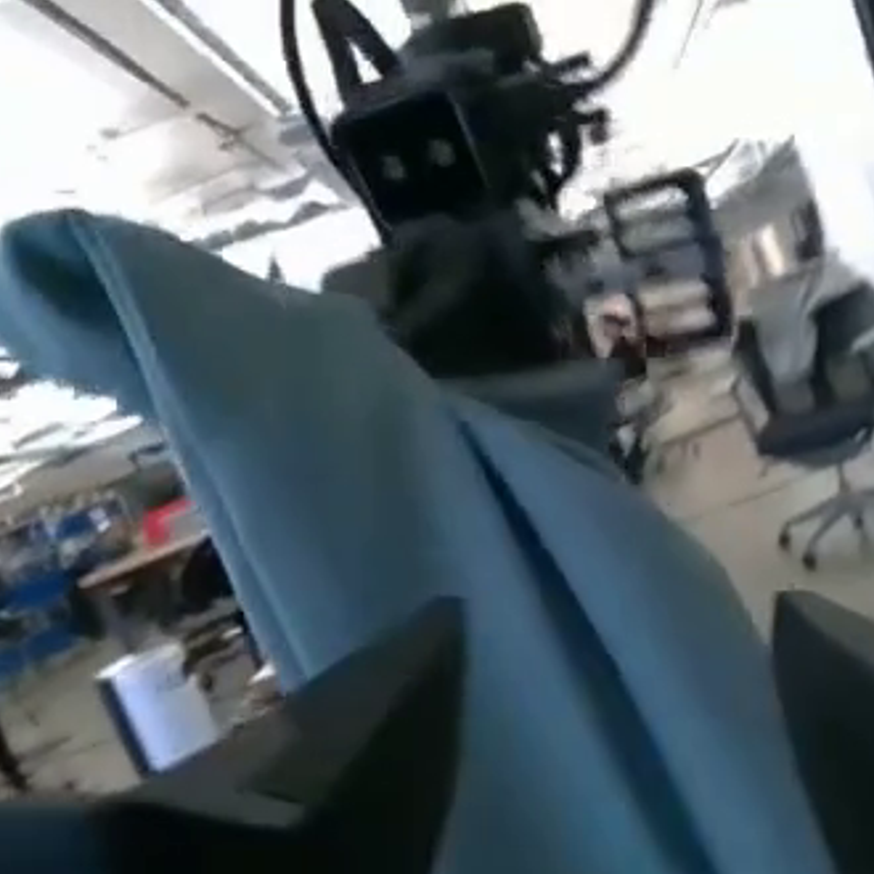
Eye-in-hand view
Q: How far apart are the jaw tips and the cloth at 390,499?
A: Around 8.5 cm to the cloth at 390,499.
